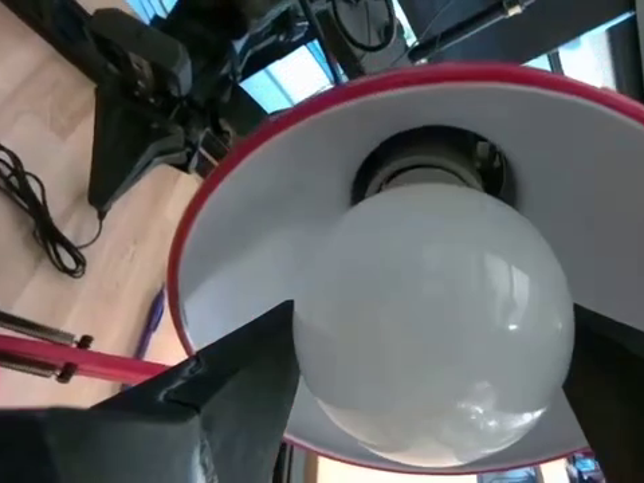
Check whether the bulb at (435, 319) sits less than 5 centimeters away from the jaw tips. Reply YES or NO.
YES
